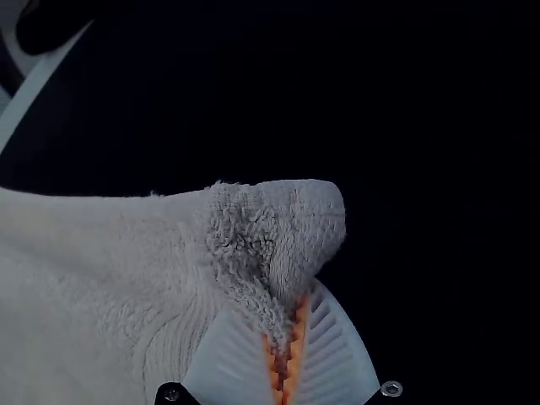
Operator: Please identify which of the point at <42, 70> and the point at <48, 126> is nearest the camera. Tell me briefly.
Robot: The point at <48, 126> is closest.
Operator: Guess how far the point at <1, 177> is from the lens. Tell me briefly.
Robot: The depth is 21.8 in.
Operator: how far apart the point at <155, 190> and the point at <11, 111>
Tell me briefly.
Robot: Around 23.2 in, point to point.
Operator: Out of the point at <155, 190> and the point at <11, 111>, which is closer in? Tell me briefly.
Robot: The nearer one is the point at <155, 190>.
